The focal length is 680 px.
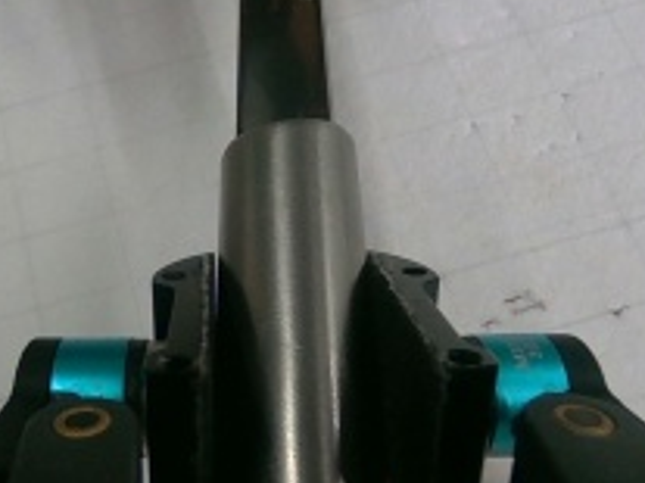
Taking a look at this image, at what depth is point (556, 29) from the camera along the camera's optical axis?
0.20 meters

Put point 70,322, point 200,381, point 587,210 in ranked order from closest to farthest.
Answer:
point 200,381 < point 70,322 < point 587,210

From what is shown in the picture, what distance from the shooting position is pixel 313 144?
0.09 m

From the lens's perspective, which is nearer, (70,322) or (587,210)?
(70,322)

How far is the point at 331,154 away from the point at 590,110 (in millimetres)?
117

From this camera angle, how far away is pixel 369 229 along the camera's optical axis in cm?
17.1

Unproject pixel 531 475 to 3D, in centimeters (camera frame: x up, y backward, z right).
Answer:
(-2.3, -6.7, 2.0)

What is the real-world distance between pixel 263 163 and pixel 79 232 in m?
0.09

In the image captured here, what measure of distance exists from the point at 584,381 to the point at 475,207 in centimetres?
10.2

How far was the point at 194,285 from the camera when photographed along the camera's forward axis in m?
0.08

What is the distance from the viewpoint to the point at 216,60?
0.613ft

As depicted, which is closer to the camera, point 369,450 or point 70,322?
point 369,450

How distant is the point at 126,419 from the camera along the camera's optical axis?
0.06 metres

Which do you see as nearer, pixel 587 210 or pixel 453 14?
pixel 587 210

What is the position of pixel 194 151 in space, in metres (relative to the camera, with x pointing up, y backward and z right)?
(0.024, -0.176, -0.034)

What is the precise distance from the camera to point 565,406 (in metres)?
0.07

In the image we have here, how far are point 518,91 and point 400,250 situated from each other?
0.06 metres

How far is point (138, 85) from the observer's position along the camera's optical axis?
0.598ft

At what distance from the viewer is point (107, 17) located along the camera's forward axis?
19.1 centimetres

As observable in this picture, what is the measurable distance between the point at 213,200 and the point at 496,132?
2.94 inches

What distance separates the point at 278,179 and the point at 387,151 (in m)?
0.09

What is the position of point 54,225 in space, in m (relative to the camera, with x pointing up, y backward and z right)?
(0.004, -0.165, -0.068)

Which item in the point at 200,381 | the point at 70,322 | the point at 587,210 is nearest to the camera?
the point at 200,381
